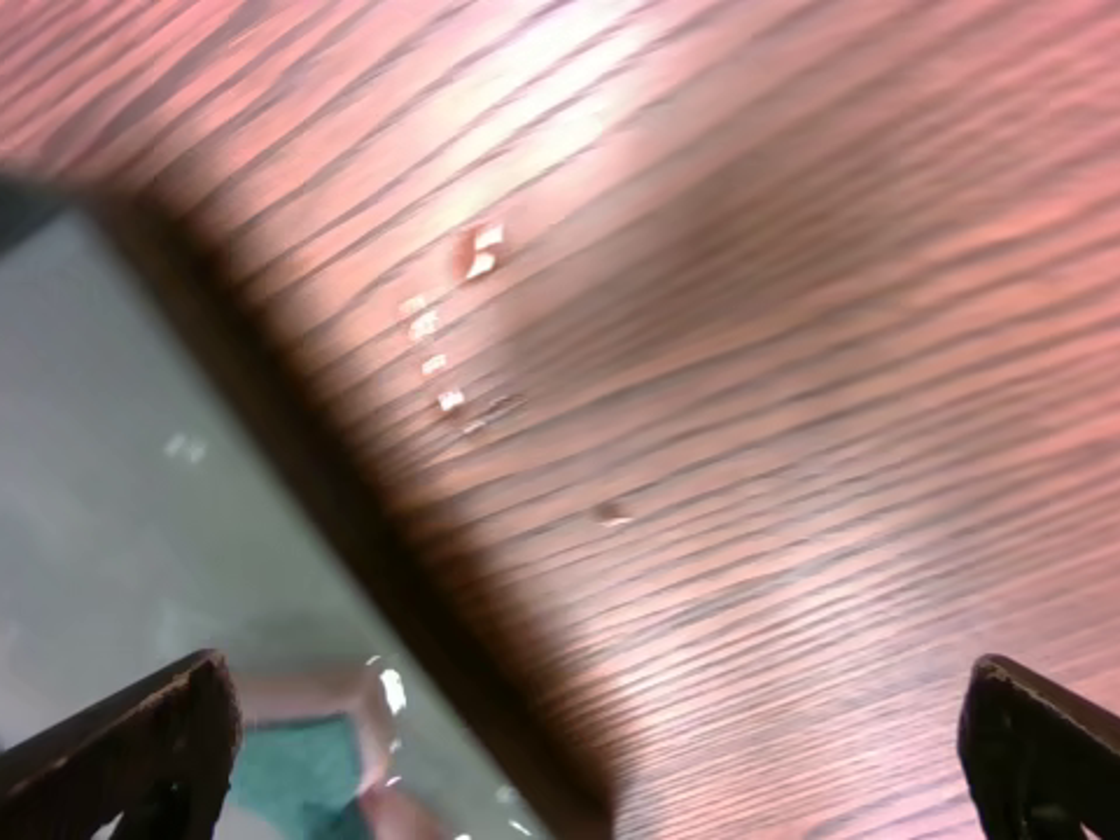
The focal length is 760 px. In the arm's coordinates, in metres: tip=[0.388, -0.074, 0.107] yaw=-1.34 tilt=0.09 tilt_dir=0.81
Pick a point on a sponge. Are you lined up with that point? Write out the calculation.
Sponge: pixel (311, 782)
Going straight down, the gripper lands at: (617, 401)
Gap right in the picture: about -0.085 m
Gap up in the picture: about -0.106 m
Picture right, in the arm's axes = (cos(yaw), sin(yaw)) = (cos(-1.34), sin(-1.34)) = (0.229, -0.973)
Picture up, in the arm's axes = (-sin(yaw), cos(yaw)) = (0.973, 0.229)
Move = gap right * picture right + gap up * picture up = -0.085 * (0.229, -0.973) + (-0.106) * (0.973, 0.229) = (-0.123, 0.058) m
Target = tip + move = (0.388, -0.074) + (-0.123, 0.058) = (0.265, -0.016) m
Length of the move = sqrt((-0.123)^2 + 0.058^2) = 0.136 m
Lined up (within 0.02 m)? 0.136 >= 0.02, so no
